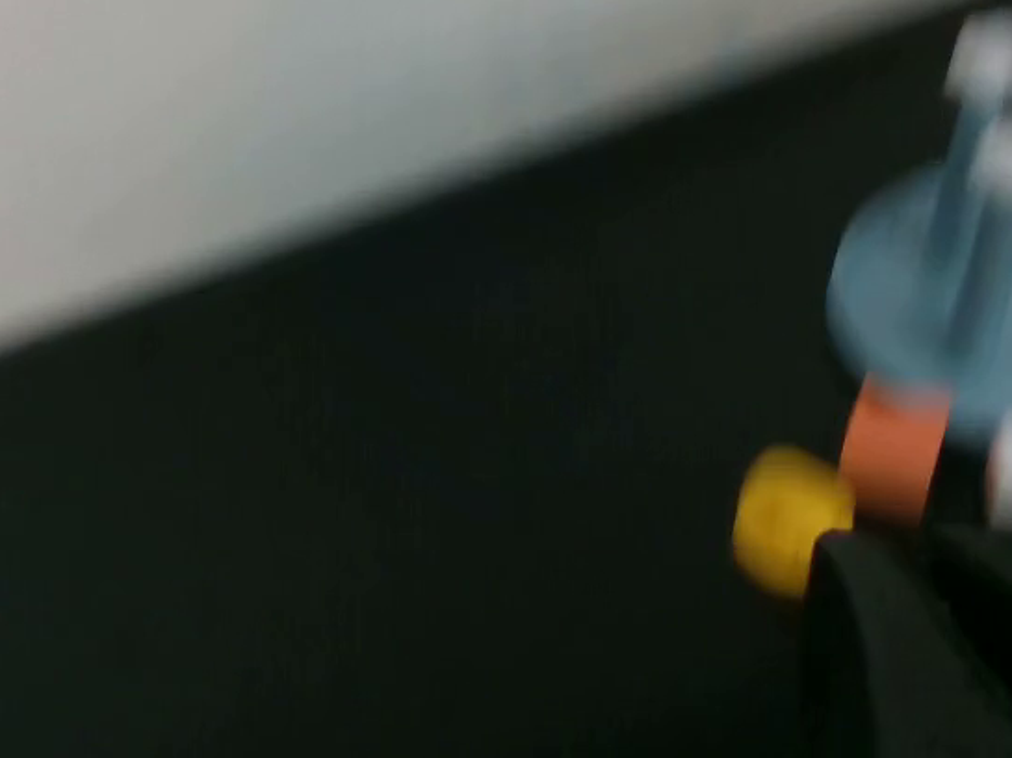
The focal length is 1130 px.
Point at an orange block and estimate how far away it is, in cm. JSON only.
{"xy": [897, 431], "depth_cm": 47.9}
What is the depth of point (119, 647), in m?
0.49
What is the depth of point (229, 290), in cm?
63.1
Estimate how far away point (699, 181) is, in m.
0.63
